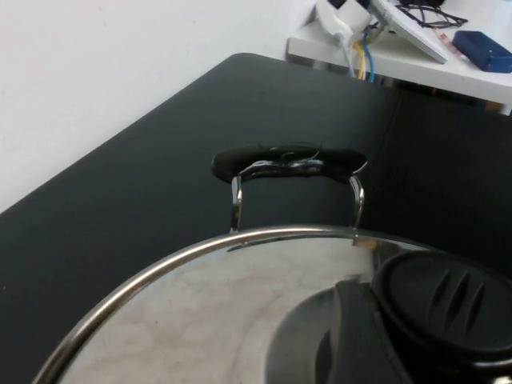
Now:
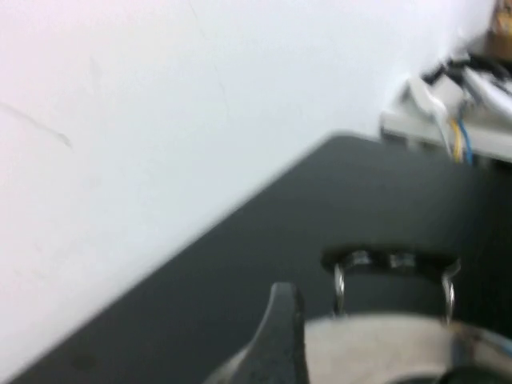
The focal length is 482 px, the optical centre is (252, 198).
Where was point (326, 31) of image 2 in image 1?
out of view
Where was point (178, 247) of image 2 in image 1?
[48, 172]
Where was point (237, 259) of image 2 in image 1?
[122, 185]
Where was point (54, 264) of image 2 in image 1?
out of view
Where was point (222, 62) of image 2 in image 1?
out of view
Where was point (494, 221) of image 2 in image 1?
[394, 137]
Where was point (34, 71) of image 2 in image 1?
out of view
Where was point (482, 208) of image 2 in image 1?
[384, 125]
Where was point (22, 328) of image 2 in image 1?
out of view
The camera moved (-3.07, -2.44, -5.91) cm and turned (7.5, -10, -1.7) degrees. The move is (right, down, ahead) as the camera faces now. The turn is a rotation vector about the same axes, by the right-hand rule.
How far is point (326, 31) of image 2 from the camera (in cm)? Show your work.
Match in image 1: out of view, so can't triangulate
Depth by eye ≈ 73.8 cm
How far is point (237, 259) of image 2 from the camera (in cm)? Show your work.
Match in image 1: (122, 185)
Lens distortion: small
Corrected for the turn = (122, 185) rotated by (-7.5, 10, 1.7) degrees = (208, 245)
Disparity in x = 208 - 237 = -29 px
Pixels from centre = 208 - 252 = -44 px
Depth = (focal length * move right - pixels from centre * move ahead) / disparity = (482 * (-3.07) - (-44) * (-5.91)) / (-29) = (-1479.74 - 260.04) / (-29) = -1739.78 / (-29) = 60.0 cm
